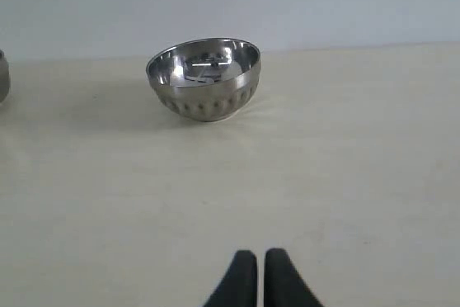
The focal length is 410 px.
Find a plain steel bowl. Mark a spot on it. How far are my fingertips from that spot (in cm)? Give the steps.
Where the fingertips would meet: pixel (260, 277), depth: about 12.0 cm
Plain steel bowl: pixel (209, 87), depth: about 43.6 cm
Ahead = object depth - fingertip depth = 43.6 - 12.0 = 31.6 cm
Right of the fingertips: about -5.6 cm
Down from the fingertips: about -12.0 cm
Straight-line distance = sqrt(ahead^2 + right^2 + down^2) = sqrt(31.6^2 + (-5.6)^2 + (-12.0)^2) = 34.3 cm
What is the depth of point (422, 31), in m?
0.627
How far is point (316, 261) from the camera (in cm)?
31.8
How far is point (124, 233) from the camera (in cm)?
35.8
